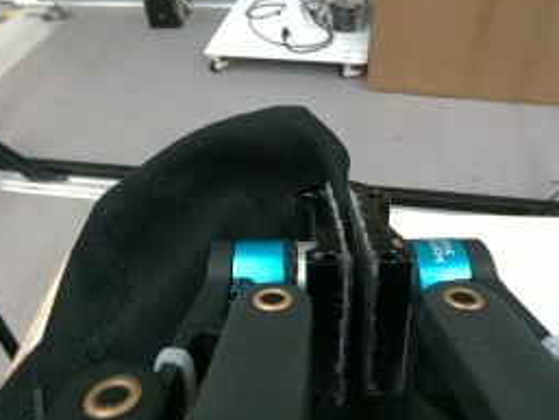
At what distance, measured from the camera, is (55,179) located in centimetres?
154.3

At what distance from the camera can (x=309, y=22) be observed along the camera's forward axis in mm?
2121

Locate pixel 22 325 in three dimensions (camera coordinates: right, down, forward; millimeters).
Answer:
(-631, 283, 1174)

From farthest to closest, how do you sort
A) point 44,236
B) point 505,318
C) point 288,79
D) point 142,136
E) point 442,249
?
point 288,79 > point 142,136 > point 44,236 > point 442,249 > point 505,318

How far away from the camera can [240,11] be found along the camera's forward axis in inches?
88.68

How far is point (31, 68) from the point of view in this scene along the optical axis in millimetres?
2134

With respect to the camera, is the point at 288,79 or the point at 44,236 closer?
the point at 44,236

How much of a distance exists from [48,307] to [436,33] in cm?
164.8

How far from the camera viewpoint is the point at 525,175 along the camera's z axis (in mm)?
1493

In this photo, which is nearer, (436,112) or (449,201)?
(449,201)

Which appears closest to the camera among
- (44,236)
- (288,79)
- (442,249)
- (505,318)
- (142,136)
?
(505,318)

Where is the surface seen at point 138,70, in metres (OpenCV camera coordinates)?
(-0.616, -0.608, 2.054)

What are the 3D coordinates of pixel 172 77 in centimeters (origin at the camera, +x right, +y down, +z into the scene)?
(-45.1, -56.4, 200.0)

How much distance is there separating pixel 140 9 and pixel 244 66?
2.988 ft

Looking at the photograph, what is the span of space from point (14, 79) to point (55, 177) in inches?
32.48

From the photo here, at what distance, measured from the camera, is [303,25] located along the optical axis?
82.46 inches

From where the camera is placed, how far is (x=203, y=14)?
2447 mm

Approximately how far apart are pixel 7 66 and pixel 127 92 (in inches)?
26.90

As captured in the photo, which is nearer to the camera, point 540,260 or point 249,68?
point 540,260

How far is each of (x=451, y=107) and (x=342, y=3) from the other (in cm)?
67.4

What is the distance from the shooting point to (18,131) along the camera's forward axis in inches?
69.75

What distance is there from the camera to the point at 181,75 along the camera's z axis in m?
2.006

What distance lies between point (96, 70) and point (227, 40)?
59.1 cm
